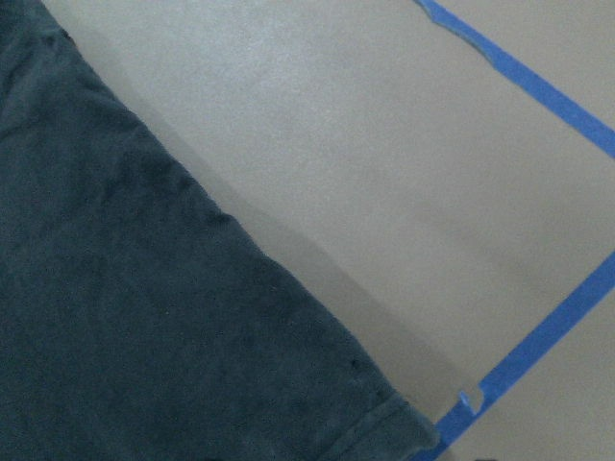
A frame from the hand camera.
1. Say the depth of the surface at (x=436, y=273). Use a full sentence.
The camera sees the surface at (x=436, y=273) at a depth of 20.9 cm.
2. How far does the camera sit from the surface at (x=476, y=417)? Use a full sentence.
From the lens, the surface at (x=476, y=417) is about 19.3 cm away.
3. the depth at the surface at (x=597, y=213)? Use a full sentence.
Seen from the camera, the surface at (x=597, y=213) lies at a depth of 19.8 cm.
